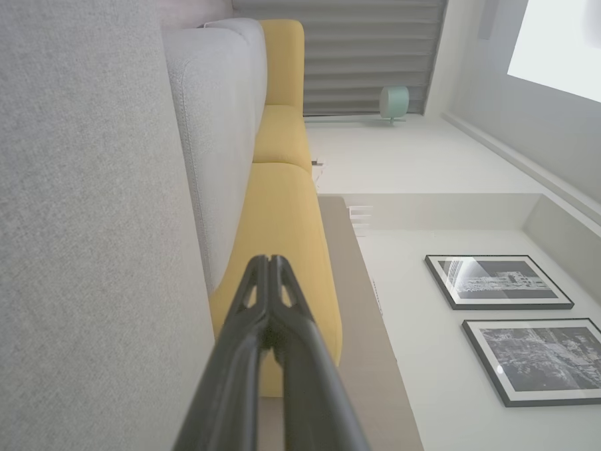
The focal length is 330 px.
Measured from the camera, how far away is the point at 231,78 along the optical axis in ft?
2.89

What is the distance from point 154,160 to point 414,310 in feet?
5.34

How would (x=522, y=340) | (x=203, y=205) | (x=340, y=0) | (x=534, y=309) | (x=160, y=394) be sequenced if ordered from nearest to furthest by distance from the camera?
(x=160, y=394) < (x=203, y=205) < (x=522, y=340) < (x=534, y=309) < (x=340, y=0)

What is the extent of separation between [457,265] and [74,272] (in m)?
2.07

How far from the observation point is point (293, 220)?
1242 mm

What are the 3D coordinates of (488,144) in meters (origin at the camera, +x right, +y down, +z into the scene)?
(1.602, -0.692, 2.957)

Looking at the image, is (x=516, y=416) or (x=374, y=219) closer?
(x=516, y=416)

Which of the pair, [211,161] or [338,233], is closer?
[211,161]

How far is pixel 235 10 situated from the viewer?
3208mm

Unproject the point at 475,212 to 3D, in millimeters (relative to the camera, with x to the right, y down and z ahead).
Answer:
(1153, -84, 2271)

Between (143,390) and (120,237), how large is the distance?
0.14 m

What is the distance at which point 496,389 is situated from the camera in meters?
1.33

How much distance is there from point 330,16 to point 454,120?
1.64m

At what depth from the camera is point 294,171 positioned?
165.8cm

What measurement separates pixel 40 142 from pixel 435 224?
2.39 m

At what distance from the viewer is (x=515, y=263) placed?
2.00m

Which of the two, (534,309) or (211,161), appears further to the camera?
(534,309)

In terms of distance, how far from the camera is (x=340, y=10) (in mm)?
3290

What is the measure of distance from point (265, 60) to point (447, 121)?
2.19m

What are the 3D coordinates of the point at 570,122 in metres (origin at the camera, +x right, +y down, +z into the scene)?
(1.801, -0.687, 2.316)

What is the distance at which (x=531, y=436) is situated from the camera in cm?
117.7

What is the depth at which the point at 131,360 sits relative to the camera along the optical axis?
0.24 meters

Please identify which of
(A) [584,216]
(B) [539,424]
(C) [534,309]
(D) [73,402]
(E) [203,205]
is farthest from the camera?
(A) [584,216]
